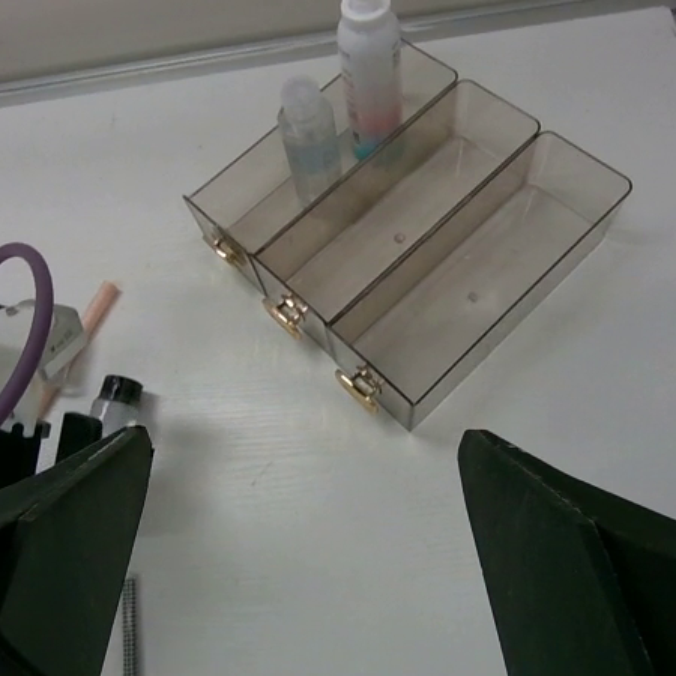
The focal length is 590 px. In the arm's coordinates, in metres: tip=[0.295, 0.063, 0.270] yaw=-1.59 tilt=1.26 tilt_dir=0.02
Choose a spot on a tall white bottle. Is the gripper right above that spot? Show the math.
Tall white bottle: pixel (371, 60)
Going straight down, the gripper lands at: (365, 545)
Gap right in the image ~ 0.025 m
Gap up in the image ~ 0.311 m
Image right, in the arm's axes = (cos(yaw), sin(yaw)) = (cos(-1.59), sin(-1.59)) = (-0.019, -1.000)
Image up, in the arm's axes = (-sin(yaw), cos(yaw)) = (1.000, -0.019)
Move = gap right * image right + gap up * image up = 0.025 * (-0.019, -1.000) + 0.311 * (1.000, -0.019) = (0.311, -0.031) m
New position = tip + move = (0.295, 0.063) + (0.311, -0.031) = (0.606, 0.032) m
Length of the move = sqrt(0.311**2 + (-0.031)**2) = 0.313 m
Lined up (within 0.02 m)? 0.313 >= 0.02, so no
